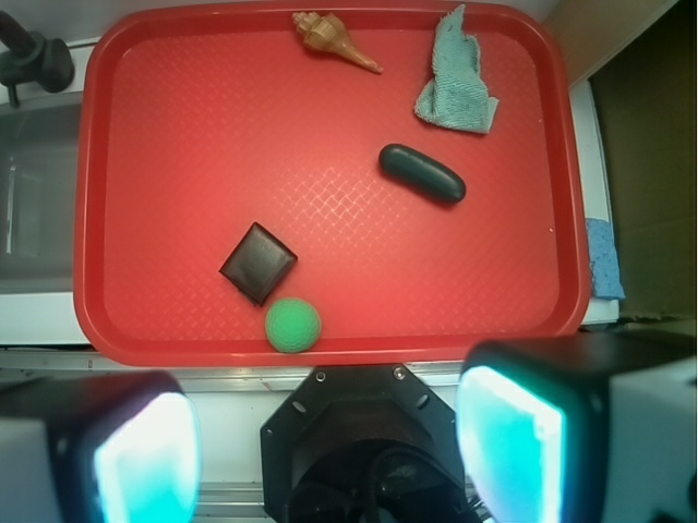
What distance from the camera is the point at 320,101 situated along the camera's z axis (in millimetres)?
304

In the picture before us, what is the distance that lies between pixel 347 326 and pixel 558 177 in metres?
0.219

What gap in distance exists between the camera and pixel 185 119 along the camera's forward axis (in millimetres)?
302

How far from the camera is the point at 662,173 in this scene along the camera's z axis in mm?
253

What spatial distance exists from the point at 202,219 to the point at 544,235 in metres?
0.287

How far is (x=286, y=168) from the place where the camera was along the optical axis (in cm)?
29.9

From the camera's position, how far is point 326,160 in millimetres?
300

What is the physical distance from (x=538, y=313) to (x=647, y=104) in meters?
0.191

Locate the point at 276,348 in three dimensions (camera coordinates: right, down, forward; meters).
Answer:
(-0.040, 0.059, 0.261)

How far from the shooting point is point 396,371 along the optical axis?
0.269 metres

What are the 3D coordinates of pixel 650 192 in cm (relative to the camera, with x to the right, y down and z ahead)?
(25.5, -6.0, 26.5)

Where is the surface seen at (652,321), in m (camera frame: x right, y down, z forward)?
(0.261, 0.045, 0.270)

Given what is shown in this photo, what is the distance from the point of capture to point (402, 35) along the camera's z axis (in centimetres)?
30.9

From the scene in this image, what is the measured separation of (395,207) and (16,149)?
13.53 inches

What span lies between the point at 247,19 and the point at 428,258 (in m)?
0.260

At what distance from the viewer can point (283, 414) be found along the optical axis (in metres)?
0.257

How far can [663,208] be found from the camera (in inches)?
10.00

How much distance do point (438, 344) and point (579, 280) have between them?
0.126 meters
